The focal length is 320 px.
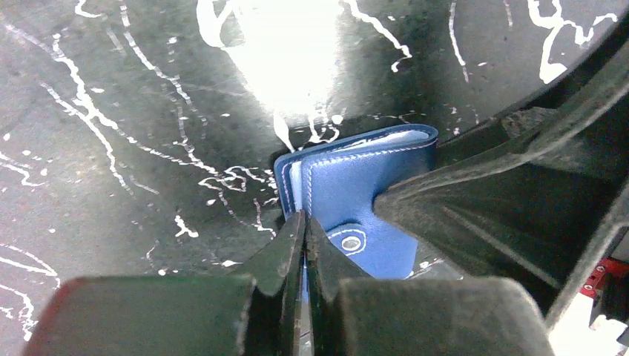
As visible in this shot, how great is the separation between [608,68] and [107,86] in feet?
0.484

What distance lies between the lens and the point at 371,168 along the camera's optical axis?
15.9 cm

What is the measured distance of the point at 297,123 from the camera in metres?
0.147

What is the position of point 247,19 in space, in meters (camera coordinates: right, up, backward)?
(-0.023, 0.060, -0.119)

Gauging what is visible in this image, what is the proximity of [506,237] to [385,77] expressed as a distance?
0.276 feet

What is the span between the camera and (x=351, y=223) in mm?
169

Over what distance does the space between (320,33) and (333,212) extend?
84mm

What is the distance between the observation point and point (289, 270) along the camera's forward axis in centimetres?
8.3

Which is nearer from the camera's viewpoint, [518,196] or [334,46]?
[518,196]

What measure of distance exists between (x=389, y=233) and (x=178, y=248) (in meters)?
0.112

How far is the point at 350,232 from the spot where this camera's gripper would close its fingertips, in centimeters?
3.3

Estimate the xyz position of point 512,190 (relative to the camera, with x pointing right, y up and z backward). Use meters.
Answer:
(0.066, -0.003, -0.104)

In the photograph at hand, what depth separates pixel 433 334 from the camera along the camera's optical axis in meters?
0.030

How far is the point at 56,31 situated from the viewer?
0.104m

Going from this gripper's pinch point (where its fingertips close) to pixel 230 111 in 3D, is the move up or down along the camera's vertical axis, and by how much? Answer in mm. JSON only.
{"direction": "up", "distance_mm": 47}

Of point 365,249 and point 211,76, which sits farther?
point 365,249

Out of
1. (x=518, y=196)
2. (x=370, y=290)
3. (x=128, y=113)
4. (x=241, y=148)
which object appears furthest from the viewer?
(x=241, y=148)

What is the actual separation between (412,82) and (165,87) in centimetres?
11.0

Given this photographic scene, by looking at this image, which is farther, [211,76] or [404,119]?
[404,119]

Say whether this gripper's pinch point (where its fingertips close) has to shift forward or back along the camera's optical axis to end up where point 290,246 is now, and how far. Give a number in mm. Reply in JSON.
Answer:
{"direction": "back", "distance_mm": 49}

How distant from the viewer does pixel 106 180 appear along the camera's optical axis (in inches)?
5.29

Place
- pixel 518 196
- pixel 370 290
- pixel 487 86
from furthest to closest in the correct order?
pixel 487 86 → pixel 518 196 → pixel 370 290

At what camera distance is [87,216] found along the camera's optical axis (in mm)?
140

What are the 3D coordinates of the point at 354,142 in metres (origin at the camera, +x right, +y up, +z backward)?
(0.022, 0.018, -0.155)

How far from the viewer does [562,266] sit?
0.096 m

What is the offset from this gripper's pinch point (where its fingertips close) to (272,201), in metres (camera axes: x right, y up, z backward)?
(-0.016, 0.007, -0.016)

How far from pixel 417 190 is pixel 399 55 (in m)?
0.062
